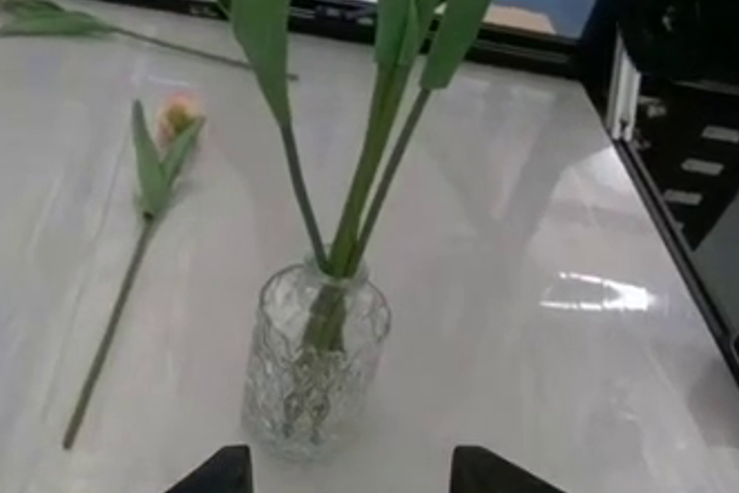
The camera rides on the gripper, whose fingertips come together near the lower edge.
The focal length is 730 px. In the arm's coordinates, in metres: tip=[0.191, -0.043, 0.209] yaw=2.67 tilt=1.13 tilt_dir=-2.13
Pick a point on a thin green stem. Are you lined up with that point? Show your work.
Thin green stem: at (148, 230)
Going straight down, the gripper lands: below the image
Offset right in the image ~ -0.065 m
Offset up in the image ~ 0.334 m
Image right, in the arm's axes = (cos(yaw), sin(yaw)) = (cos(2.67), sin(2.67)) = (-0.891, 0.454)
Image up, in the arm's axes = (-sin(yaw), cos(yaw)) = (-0.454, -0.891)
Move = offset right * image right + offset up * image up = -0.065 * (-0.891, 0.454) + 0.334 * (-0.454, -0.891) = (-0.094, -0.327) m
Goal = tip + move = (0.191, -0.043) + (-0.094, -0.327) = (0.097, -0.370) m
Length of the move = sqrt((-0.094)**2 + (-0.327)**2) = 0.340 m
Lined up (within 0.02 m)? 0.340 >= 0.02, so no
